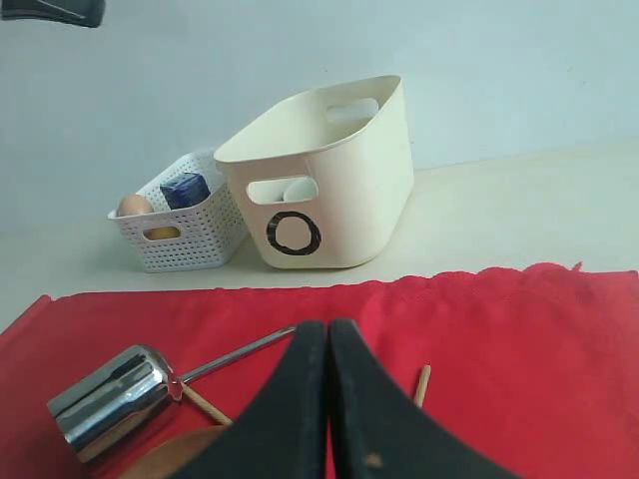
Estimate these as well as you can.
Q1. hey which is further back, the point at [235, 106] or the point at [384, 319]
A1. My answer is the point at [235, 106].

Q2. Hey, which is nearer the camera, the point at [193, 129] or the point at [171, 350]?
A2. Closer: the point at [171, 350]

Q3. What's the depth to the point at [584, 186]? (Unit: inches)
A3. About 22.4 inches.

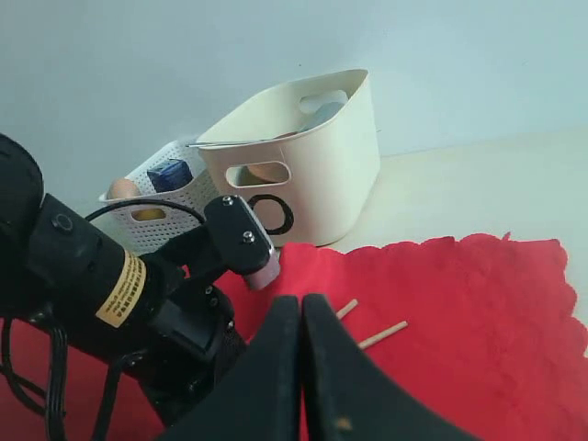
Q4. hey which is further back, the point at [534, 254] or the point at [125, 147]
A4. My answer is the point at [125, 147].

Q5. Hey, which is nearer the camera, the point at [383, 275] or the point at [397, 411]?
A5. Closer: the point at [397, 411]

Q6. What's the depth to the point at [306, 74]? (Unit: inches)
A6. About 26.0 inches.

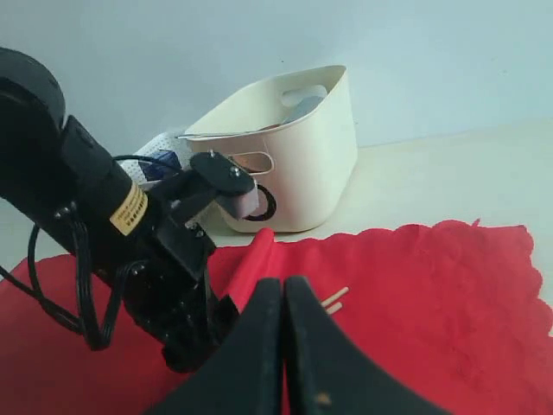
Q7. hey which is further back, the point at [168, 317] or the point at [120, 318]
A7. My answer is the point at [120, 318].

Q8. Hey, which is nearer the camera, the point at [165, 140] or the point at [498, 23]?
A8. Closer: the point at [498, 23]

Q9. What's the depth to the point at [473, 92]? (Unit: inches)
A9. About 24.1 inches.

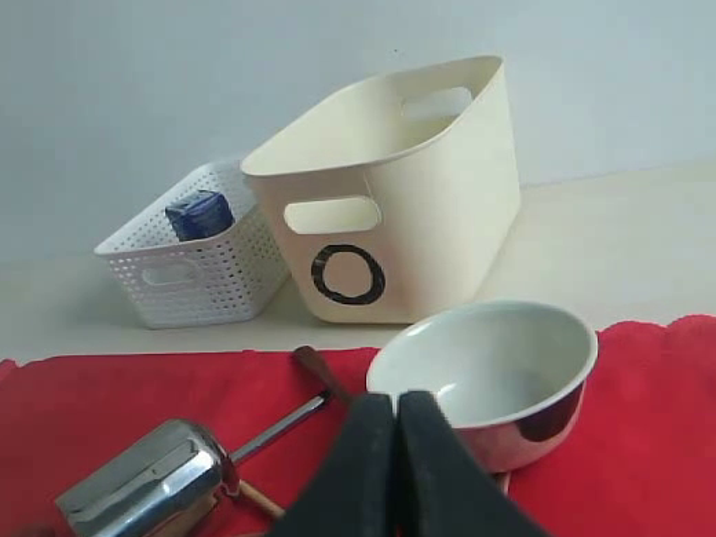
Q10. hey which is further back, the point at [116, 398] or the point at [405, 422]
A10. My answer is the point at [116, 398].

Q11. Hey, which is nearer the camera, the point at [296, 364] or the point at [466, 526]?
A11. Closer: the point at [466, 526]

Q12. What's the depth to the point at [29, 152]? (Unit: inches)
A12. About 35.5 inches.

